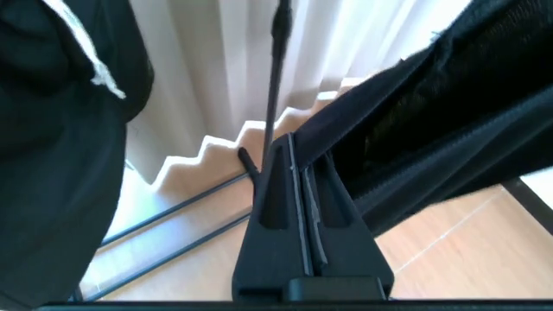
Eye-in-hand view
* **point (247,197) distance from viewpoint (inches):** 46.3
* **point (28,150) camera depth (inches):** 10.8
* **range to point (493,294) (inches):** 41.6
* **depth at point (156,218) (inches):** 43.3
